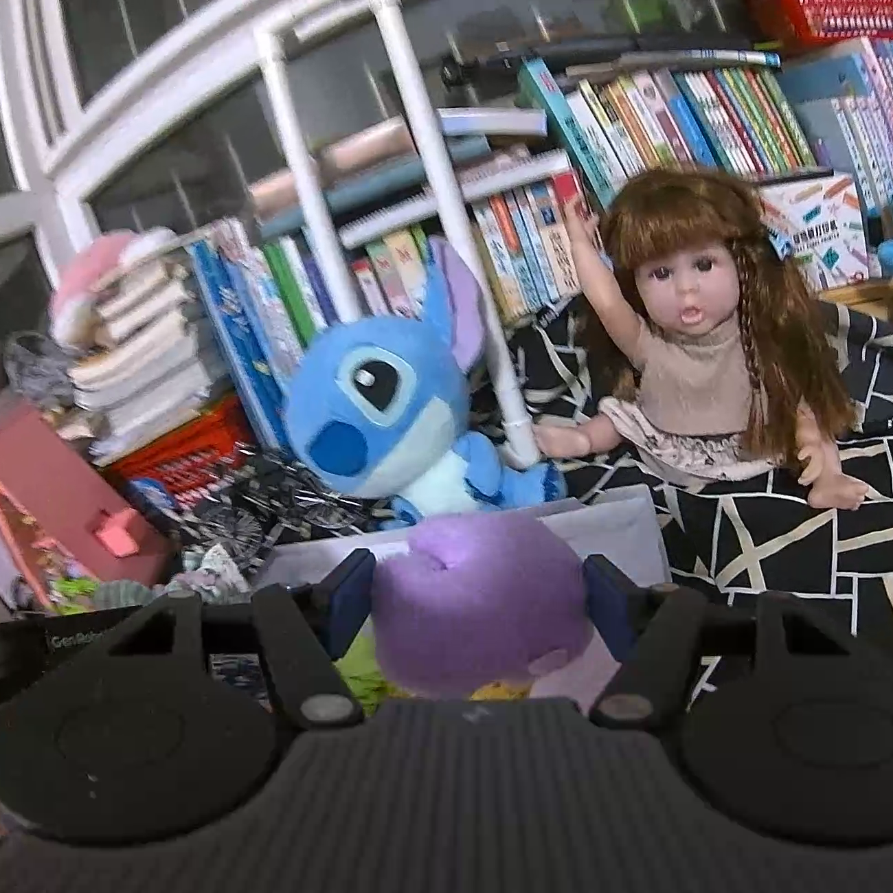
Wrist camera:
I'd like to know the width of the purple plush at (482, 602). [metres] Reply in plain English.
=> I'd say 0.060m.
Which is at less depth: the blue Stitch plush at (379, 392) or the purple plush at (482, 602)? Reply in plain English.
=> The purple plush is in front.
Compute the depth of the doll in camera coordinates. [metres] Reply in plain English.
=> The doll sits about 0.281m away.
